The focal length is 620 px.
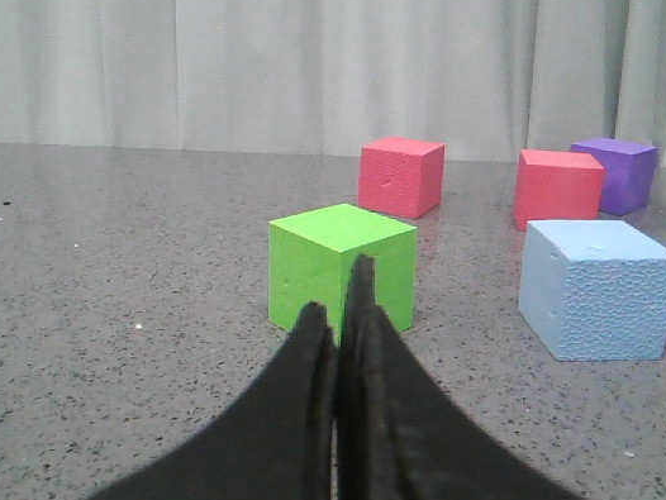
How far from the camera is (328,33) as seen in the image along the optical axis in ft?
2.44

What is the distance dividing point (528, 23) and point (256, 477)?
0.78m

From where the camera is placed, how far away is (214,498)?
2.33 inches

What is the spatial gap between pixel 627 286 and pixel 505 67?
19.50 inches

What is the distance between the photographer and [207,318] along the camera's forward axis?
36.9cm

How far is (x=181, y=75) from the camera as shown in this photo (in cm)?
76.1

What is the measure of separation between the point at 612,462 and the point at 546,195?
0.29 meters

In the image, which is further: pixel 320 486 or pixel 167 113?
pixel 167 113

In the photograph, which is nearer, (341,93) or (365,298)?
(365,298)

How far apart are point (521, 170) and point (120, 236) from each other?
1.107 ft

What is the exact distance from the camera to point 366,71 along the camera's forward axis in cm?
75.9

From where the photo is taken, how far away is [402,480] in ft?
0.22

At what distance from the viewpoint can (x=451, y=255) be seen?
475 millimetres

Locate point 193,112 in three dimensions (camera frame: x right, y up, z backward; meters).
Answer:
(-0.176, 0.174, -0.777)

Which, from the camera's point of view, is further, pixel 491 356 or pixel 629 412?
pixel 491 356

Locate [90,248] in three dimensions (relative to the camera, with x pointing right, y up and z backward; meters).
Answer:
(-0.180, 0.001, -0.469)

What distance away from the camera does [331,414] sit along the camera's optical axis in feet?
0.34

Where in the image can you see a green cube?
(342, 263)
